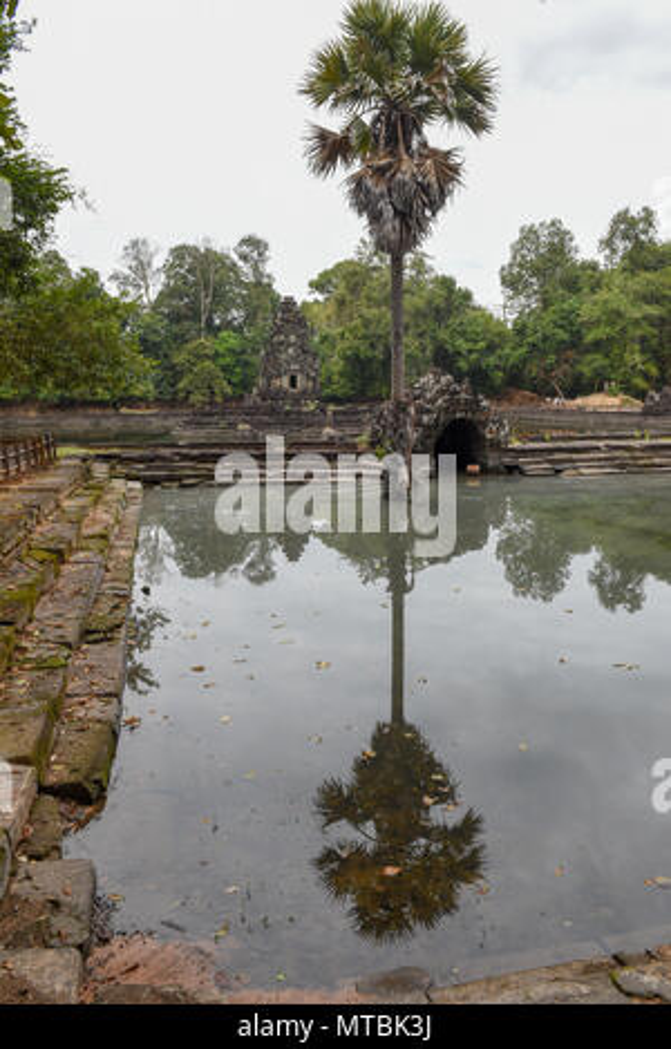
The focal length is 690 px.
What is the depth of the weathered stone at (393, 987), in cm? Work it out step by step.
Edge pixels: (355, 985), (432, 985)
Real span ≈ 27.6 cm
Span in pixels = 432 − 355 = 77 px
Distance from the camera = focal length × real span ÷ span in pixels = 690 × 27.6 ÷ 77 = 247.3 cm
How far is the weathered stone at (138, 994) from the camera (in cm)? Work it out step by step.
Edge pixels: (93, 996), (193, 996)
Real span ≈ 34.8 cm
Span in pixels = 193 − 93 = 100 px
Distance from the camera = focal length × real span ÷ span in pixels = 690 × 34.8 ÷ 100 = 240.1 cm
